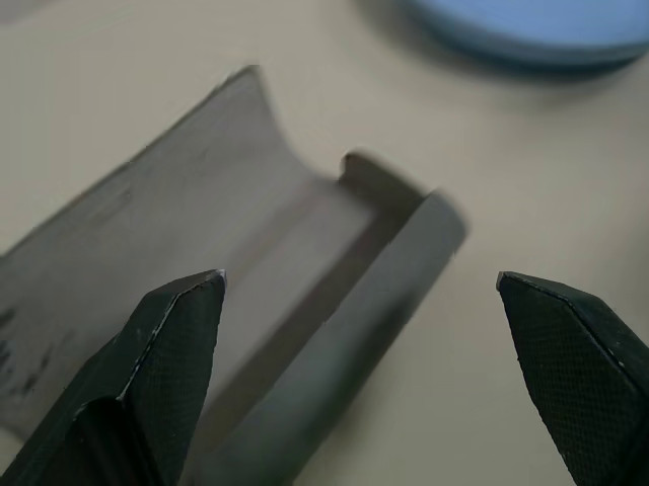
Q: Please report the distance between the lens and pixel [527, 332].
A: 8.8 centimeters
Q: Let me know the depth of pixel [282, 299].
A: 15.6 centimeters
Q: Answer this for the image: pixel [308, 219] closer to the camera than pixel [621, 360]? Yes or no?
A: No
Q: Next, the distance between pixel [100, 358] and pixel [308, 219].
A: 11.6 centimeters
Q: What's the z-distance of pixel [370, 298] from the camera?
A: 12.3 centimeters
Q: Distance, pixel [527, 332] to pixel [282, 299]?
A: 9.1 centimeters
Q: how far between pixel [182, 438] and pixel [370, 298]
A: 6.8 centimeters
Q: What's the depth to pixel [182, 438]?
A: 7.2 centimeters
